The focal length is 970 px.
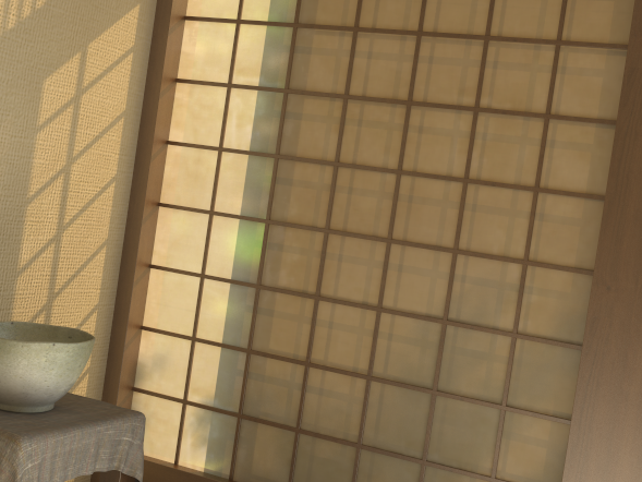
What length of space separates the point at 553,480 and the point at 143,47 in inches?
87.8

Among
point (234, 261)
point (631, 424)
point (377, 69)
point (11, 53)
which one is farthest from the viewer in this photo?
point (234, 261)

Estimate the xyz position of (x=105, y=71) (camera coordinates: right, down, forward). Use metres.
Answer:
(-0.80, -0.63, 3.67)

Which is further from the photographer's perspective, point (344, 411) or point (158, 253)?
point (158, 253)

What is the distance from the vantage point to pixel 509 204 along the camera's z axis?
3.27 m

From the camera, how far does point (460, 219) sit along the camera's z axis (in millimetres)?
3343

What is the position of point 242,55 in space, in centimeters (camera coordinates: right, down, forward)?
(-30, -72, 378)

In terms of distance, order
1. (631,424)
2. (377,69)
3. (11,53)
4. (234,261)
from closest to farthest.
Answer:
(631,424) < (11,53) < (377,69) < (234,261)

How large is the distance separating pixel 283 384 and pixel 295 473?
333 mm

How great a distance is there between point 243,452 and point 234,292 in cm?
61

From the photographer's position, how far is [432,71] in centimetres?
341

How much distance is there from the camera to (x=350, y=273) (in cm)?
354

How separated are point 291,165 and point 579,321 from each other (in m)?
1.23

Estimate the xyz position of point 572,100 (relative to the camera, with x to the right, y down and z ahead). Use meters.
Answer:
(0.84, -0.47, 3.18)

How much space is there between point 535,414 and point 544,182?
0.78 m

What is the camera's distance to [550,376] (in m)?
3.18

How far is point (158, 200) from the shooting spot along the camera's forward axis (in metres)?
3.93

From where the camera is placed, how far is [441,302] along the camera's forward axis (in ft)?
11.1

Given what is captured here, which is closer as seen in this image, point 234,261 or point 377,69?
point 377,69

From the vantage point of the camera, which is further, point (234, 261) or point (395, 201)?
point (234, 261)

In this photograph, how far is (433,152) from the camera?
11.2 feet

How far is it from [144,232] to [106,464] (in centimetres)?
119

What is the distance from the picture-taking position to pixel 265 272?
371cm
